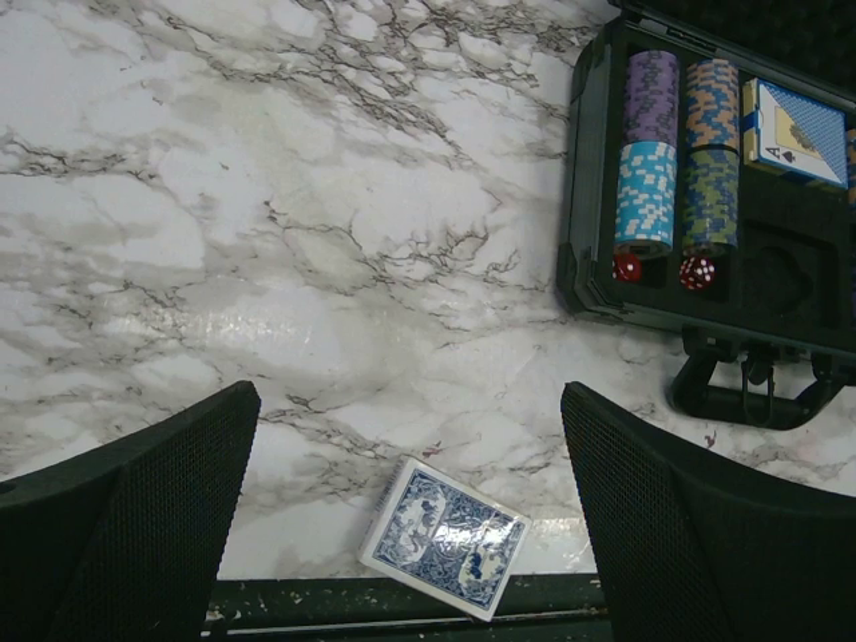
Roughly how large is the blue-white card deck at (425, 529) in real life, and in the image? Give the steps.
True span ≈ 9.2 cm
Edge pixels: (378, 505), (510, 572)
Span in pixels = √((510 - 378)² + (572 - 505)²) = 148 px
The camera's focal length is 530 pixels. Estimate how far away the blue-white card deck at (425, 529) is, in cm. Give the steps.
Depth = focal length · true span / span in pixels = 530 · 9.2 / 148 = 32.9 cm
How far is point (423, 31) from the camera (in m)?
0.37
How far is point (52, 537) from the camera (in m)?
0.07
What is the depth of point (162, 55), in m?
0.32
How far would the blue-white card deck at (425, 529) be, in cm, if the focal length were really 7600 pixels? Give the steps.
Depth = focal length · true span / span in pixels = 7600 · 9.2 / 148 = 472.4 cm
